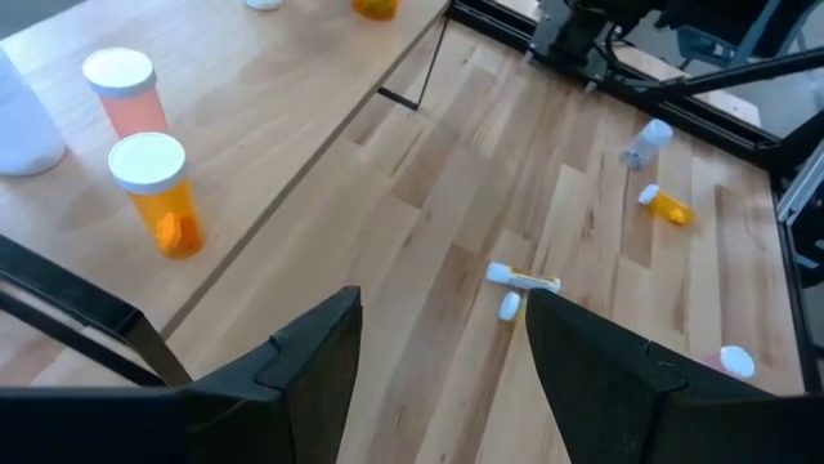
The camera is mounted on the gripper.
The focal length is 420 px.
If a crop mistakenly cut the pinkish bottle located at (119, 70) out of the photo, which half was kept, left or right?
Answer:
right
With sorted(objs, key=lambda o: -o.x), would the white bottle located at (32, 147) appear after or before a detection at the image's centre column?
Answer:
after
